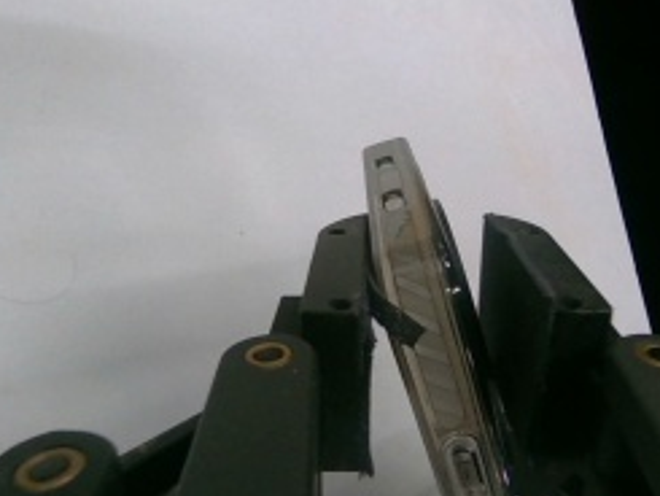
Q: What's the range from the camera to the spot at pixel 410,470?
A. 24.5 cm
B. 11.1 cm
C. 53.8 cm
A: A. 24.5 cm
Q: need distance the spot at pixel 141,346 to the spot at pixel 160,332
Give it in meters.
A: 0.007 m
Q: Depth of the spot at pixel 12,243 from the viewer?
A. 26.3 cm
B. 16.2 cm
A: B. 16.2 cm
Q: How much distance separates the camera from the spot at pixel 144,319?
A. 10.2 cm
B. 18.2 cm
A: B. 18.2 cm
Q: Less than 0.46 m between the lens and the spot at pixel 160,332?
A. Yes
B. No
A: A. Yes
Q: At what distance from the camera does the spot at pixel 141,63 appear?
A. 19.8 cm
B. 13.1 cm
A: A. 19.8 cm
